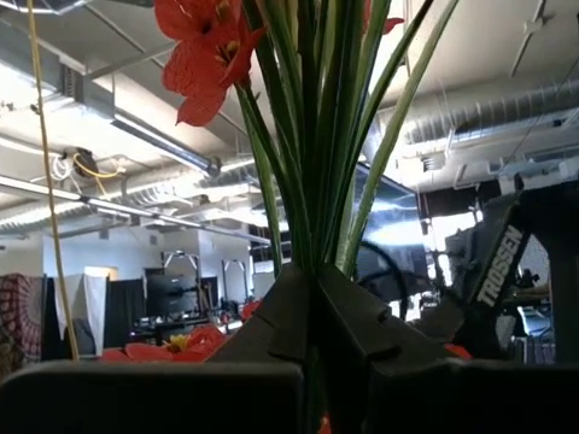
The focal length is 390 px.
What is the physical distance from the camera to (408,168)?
16.323 feet

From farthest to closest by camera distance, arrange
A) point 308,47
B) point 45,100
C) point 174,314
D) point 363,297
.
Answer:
point 174,314 > point 45,100 > point 308,47 > point 363,297

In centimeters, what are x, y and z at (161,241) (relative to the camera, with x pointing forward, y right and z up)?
(537.0, -179.2, -34.5)

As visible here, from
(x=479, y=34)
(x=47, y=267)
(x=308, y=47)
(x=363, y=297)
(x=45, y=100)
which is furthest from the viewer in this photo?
(x=47, y=267)

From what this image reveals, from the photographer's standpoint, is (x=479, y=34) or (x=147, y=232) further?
(x=147, y=232)

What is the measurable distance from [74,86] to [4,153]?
1.583 metres

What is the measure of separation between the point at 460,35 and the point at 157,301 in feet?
11.710

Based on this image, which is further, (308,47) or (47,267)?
(47,267)

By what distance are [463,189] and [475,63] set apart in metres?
2.100

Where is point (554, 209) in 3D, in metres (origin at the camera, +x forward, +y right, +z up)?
(0.426, 0.283, 0.008)

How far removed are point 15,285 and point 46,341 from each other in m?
0.762

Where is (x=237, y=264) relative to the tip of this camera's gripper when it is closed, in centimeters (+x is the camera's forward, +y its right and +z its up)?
(501.7, -70.1, -60.8)

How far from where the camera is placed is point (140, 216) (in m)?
5.184

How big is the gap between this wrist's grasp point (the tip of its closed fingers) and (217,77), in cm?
6.8

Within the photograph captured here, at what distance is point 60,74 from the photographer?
9.063 ft

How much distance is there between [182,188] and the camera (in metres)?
4.818

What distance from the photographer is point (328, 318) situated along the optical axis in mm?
83

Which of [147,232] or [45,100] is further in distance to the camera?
[147,232]

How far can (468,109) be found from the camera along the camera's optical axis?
12.681 feet

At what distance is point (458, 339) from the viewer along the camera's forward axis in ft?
1.150

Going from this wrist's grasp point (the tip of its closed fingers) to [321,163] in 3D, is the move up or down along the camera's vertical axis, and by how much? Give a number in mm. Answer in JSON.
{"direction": "up", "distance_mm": 35}

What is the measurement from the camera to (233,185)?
15.767ft

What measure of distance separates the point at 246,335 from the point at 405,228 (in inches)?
55.21

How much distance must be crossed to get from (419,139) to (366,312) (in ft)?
14.307

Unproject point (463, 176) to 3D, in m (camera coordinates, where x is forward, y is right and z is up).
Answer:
(5.255, 2.302, 0.534)

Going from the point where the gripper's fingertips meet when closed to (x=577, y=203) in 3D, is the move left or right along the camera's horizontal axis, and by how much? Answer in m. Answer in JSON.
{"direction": "right", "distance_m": 0.299}

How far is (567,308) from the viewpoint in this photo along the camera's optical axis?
425 millimetres
